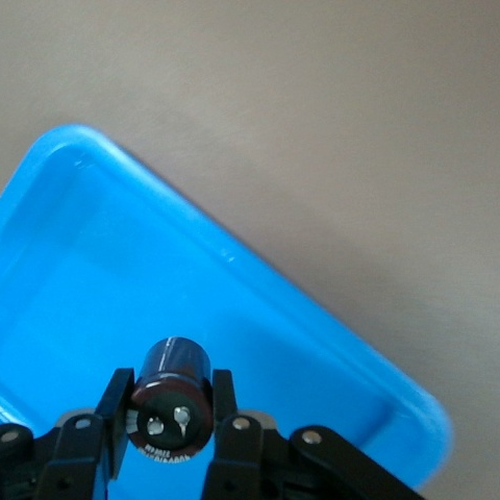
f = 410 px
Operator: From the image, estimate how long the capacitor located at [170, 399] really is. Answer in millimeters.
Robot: 49
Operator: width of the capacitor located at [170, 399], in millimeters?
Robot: 27
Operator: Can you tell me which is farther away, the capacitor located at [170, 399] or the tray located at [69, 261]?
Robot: tray
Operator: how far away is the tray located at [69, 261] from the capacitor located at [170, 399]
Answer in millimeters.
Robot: 201
